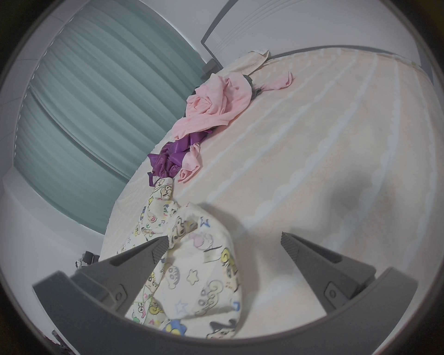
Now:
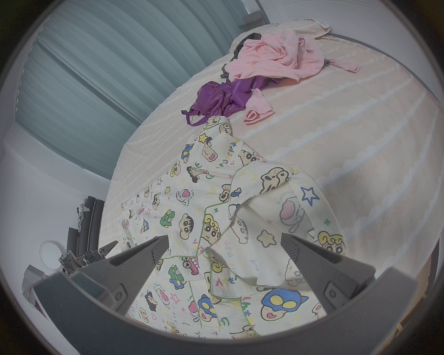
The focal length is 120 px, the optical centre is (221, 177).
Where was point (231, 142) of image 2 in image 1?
[164, 204]
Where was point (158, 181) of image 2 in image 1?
[128, 240]
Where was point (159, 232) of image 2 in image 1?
hidden
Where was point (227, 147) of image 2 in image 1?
[162, 208]
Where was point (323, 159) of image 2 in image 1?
[232, 209]
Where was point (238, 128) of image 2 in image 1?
[177, 187]
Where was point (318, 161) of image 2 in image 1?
[227, 213]
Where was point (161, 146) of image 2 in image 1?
[135, 206]
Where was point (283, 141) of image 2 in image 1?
[203, 196]
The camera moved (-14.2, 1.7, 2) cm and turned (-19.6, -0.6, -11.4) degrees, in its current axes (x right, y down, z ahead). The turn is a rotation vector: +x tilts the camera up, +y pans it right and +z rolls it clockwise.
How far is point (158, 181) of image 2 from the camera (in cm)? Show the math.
Same point in image 1: (128, 240)
Lens distortion: too large to triangulate
Depth: about 33.1 cm
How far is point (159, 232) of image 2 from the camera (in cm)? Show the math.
Same point in image 1: hidden, so can't triangulate
Depth: about 25.2 cm
